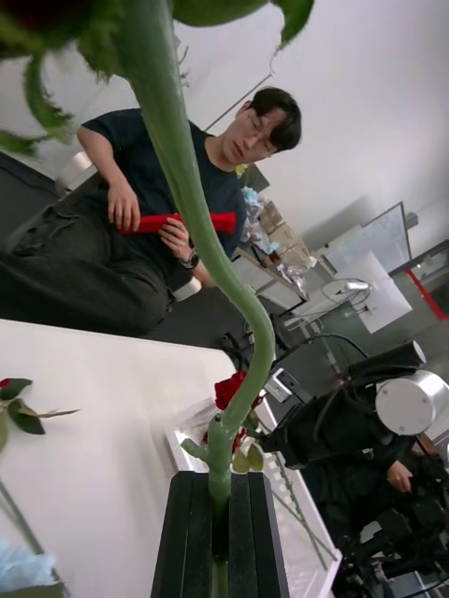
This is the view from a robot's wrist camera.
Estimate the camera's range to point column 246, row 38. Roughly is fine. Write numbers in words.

one hundred ninety-one centimetres

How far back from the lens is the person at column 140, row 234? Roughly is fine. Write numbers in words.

one hundred fourteen centimetres

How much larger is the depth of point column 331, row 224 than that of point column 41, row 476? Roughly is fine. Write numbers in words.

three hundred thirty-seven centimetres

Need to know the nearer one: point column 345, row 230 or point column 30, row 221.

point column 30, row 221

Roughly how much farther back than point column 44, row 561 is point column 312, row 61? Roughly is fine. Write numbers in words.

one hundred eighty-nine centimetres

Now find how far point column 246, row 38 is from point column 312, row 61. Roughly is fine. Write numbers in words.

fifty-five centimetres

